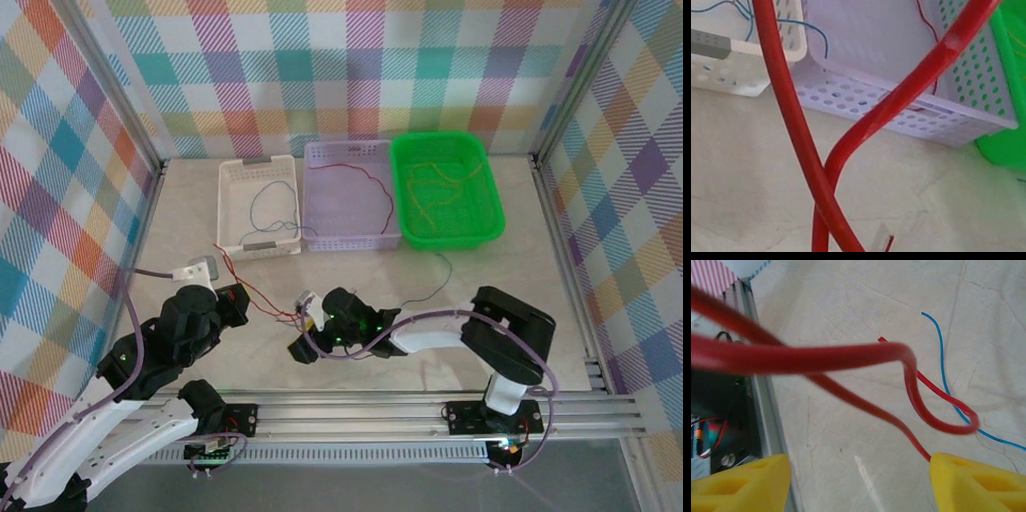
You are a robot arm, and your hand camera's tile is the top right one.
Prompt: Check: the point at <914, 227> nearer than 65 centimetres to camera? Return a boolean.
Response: True

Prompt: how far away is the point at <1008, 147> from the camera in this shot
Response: Approx. 51.5 centimetres.

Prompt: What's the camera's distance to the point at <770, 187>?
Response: Approx. 37.2 centimetres.

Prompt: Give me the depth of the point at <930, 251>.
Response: Approx. 44.3 centimetres.

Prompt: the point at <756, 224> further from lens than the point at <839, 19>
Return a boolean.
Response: False

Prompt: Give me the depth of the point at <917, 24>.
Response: Approx. 61.2 centimetres.

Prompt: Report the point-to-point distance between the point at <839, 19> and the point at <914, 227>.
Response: Approx. 25.2 centimetres.

